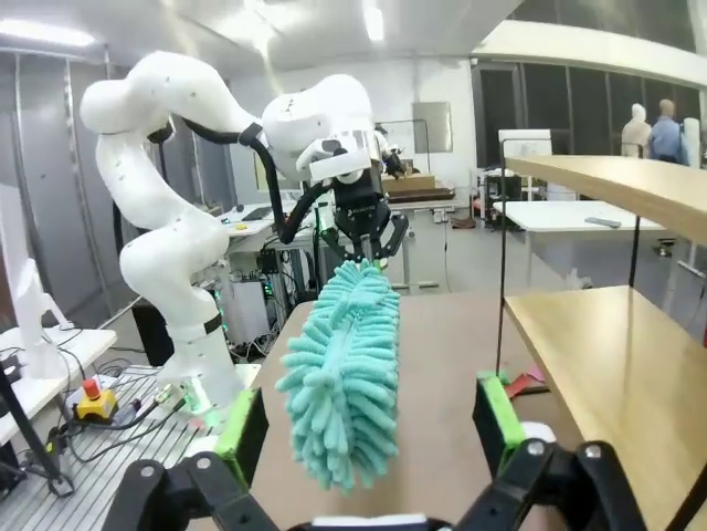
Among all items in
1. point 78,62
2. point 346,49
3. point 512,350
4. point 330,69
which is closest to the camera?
point 512,350

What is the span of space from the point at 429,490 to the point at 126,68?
4723 millimetres

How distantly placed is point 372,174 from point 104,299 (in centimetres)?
371.5

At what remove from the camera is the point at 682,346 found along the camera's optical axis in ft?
1.015

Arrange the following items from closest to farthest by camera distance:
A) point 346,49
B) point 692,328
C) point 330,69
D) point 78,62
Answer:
point 692,328
point 78,62
point 346,49
point 330,69

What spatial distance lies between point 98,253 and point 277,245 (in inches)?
89.85

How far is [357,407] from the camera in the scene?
0.206 m

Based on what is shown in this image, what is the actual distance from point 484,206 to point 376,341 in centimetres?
534.5

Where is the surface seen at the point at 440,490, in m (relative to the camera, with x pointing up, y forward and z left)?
(-0.240, 0.399, -0.097)

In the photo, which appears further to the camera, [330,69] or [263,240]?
[330,69]

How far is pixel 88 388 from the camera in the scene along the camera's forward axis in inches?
28.66

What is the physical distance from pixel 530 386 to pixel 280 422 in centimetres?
38.0

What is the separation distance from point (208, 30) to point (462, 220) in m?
4.171

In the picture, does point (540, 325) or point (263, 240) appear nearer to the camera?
point (540, 325)

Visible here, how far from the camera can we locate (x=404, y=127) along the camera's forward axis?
5.722 meters

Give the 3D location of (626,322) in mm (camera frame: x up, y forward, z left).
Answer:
(-51, 381, -314)

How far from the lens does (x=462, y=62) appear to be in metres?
5.263

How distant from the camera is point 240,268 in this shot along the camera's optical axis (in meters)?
2.506

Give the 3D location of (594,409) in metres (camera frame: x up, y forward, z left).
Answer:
(-0.105, 0.265, -0.193)

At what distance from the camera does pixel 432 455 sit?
456 millimetres

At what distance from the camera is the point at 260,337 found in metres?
2.540

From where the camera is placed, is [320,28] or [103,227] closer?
[103,227]

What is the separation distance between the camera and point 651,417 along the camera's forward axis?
237 mm
